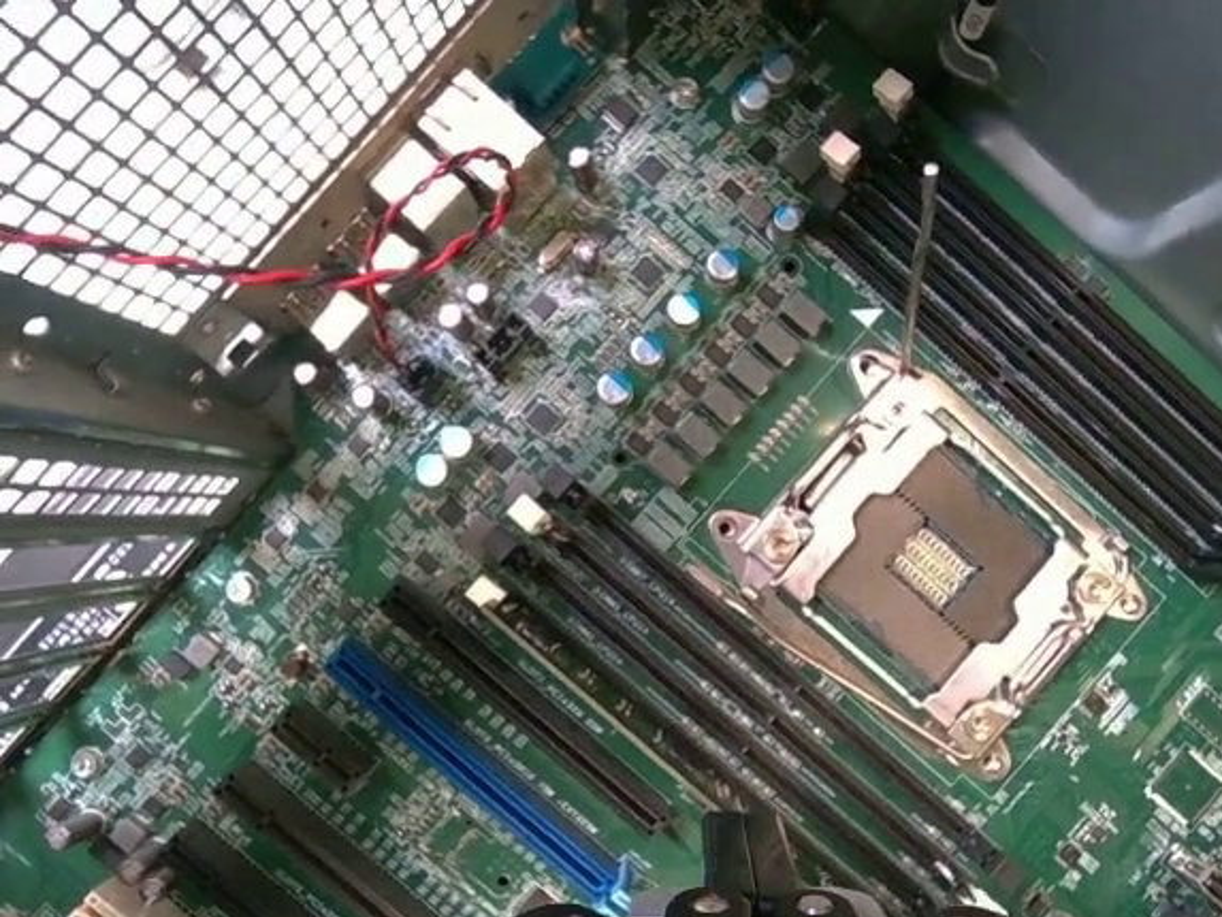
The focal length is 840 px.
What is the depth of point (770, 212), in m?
0.217
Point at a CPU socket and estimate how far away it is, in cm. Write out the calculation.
Pixel: (928, 566)
Opposite edges: (810, 467), (1051, 675)
Size in pixels = sqrt((1051 - 810)^2 + (675 - 467)^2) = 318 px
True size: about 8.3 cm
Distance = focal length * true size / size in pixels = 840 * 8.3 / 318 = 21.9 cm
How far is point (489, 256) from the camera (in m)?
0.217
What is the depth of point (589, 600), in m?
0.216
